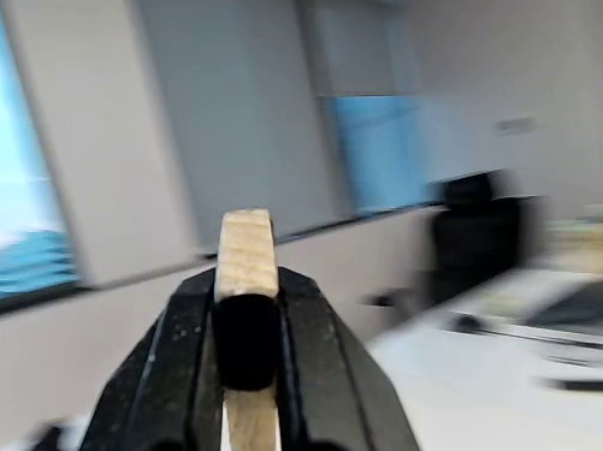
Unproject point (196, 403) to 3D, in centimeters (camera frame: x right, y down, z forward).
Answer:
(-1.7, 2.9, 5.5)

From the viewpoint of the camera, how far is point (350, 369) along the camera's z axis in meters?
0.062

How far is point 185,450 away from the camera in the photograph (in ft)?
0.165

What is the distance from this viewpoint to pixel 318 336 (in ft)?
0.219

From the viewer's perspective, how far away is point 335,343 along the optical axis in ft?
0.215

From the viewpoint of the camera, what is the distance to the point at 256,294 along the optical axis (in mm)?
72

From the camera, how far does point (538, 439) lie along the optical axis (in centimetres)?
48.4

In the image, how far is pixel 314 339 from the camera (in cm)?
6.6

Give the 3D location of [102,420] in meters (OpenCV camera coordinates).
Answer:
(-0.032, 0.031, 0.053)

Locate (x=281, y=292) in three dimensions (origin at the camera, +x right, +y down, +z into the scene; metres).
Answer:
(-0.005, 0.015, 0.078)

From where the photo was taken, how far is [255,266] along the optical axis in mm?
80

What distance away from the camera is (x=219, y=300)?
71 mm
